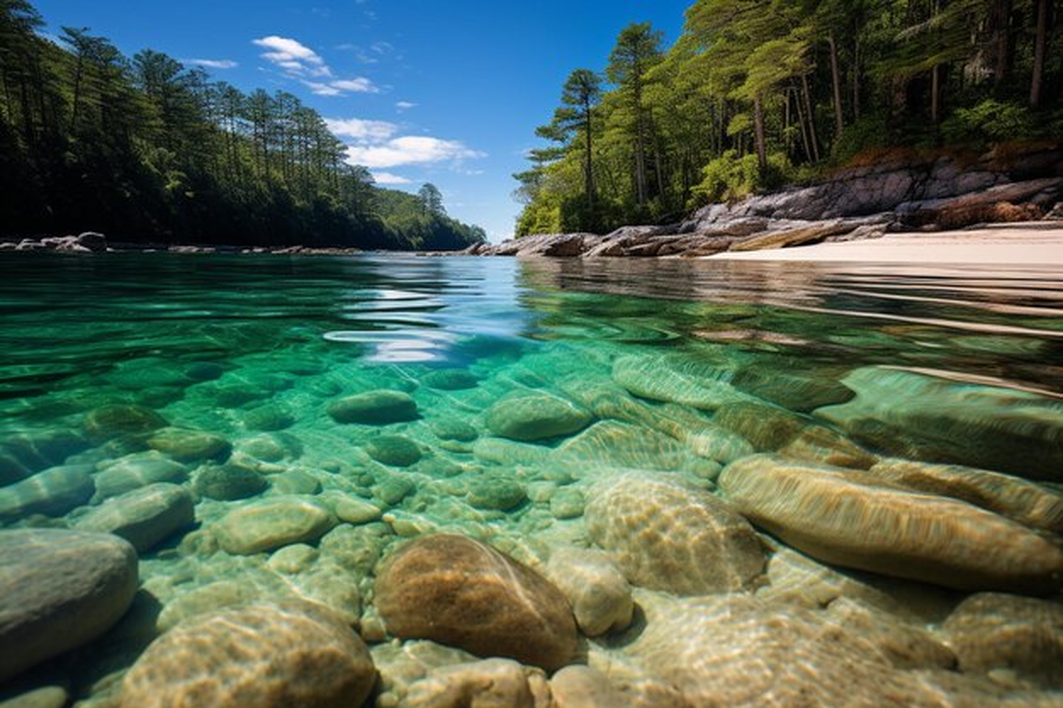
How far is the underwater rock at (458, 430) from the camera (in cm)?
278.1
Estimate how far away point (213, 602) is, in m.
1.49
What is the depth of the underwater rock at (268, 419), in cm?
280.5
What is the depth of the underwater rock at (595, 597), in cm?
155.7
